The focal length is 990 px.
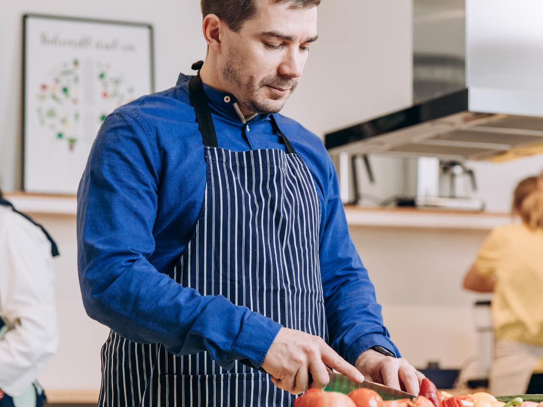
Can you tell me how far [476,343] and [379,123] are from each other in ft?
6.63

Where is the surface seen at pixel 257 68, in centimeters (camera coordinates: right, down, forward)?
(-2, -20, 149)

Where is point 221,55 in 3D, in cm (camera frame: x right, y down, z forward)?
(-8, -23, 155)

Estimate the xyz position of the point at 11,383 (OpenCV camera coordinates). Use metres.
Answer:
(-0.60, 0.42, 2.30)

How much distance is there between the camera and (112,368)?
1543mm

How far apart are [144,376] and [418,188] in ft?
9.89

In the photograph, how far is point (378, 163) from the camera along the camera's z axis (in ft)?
14.9

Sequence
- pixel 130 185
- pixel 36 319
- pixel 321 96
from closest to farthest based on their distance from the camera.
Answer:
pixel 130 185
pixel 36 319
pixel 321 96

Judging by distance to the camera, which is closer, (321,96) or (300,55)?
(300,55)

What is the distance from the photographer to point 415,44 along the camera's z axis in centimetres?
302

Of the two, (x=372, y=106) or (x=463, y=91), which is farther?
(x=372, y=106)

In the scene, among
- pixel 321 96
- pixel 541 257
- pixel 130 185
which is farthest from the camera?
pixel 321 96

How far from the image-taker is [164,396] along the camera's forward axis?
1.45 meters

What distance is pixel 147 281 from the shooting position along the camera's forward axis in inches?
51.3

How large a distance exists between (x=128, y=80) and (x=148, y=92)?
0.33 feet

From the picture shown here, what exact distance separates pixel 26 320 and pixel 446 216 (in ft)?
8.01

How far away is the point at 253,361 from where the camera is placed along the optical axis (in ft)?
4.14

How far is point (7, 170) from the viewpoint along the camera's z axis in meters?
3.96

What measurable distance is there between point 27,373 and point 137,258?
110 cm

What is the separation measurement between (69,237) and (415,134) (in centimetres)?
176

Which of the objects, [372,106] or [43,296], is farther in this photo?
[372,106]

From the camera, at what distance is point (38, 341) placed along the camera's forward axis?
230cm

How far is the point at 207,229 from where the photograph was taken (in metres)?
1.47
